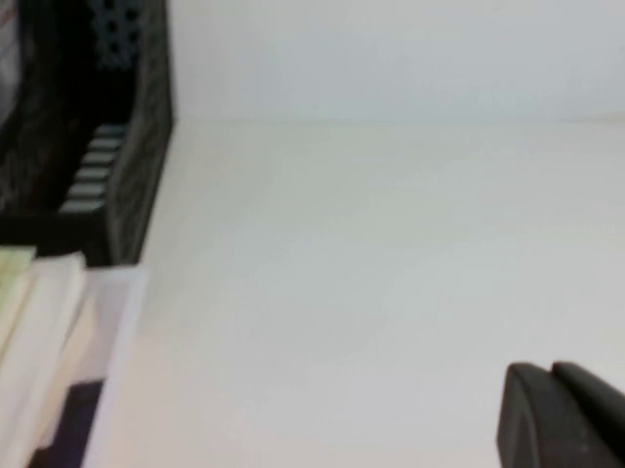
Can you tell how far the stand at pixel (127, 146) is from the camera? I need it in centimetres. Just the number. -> 41
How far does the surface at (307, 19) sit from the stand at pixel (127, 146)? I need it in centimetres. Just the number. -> 25
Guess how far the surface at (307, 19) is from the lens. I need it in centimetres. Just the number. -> 57
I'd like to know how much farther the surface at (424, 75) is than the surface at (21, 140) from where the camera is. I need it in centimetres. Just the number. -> 18
